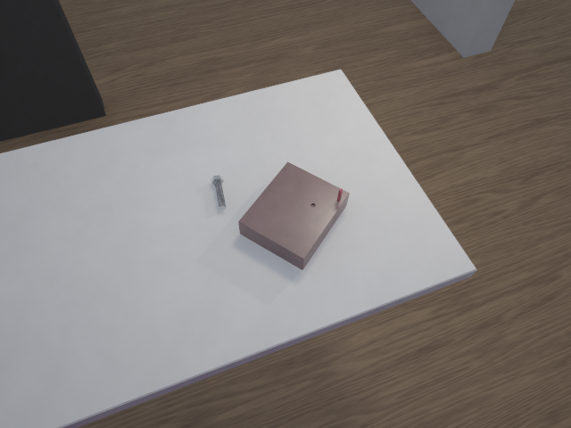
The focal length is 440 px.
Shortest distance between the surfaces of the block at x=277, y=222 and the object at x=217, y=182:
0.046 m
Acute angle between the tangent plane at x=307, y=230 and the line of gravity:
90°
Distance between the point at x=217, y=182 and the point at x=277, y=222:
0.146 m
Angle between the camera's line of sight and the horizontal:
57°
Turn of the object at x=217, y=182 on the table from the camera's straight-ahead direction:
15°
